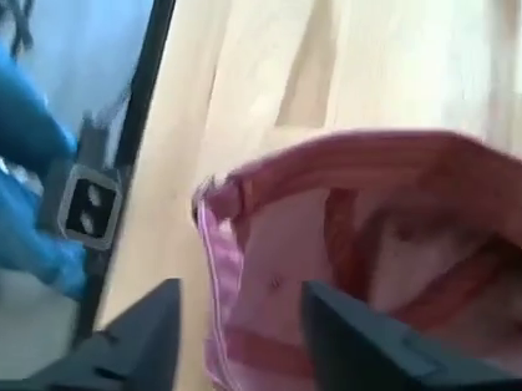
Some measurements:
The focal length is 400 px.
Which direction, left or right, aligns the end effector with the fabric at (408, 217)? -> Right.
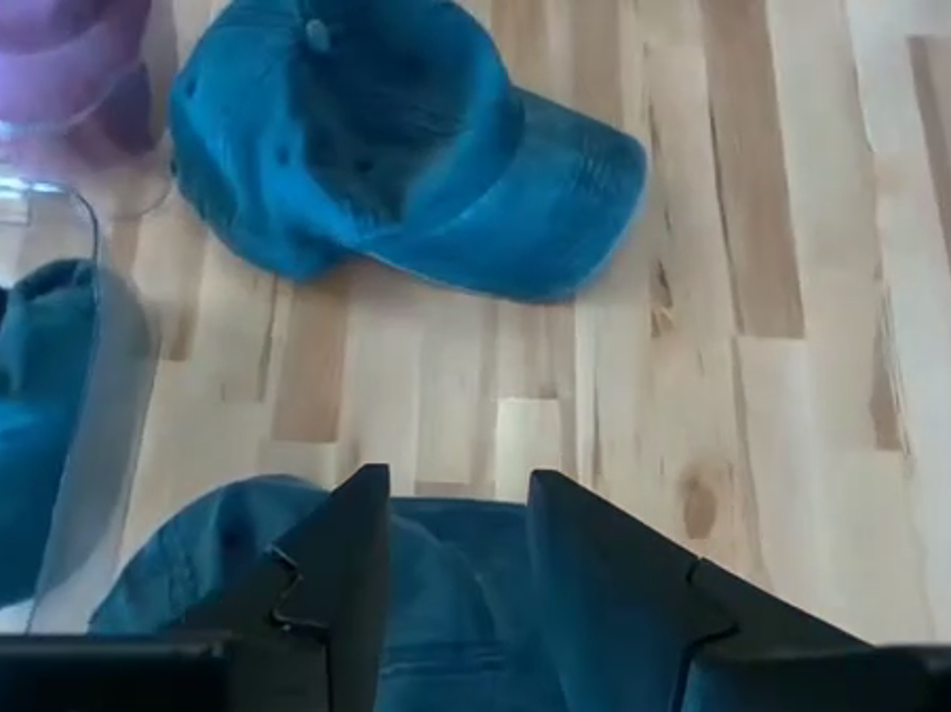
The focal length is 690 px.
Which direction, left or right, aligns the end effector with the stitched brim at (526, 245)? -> Right.
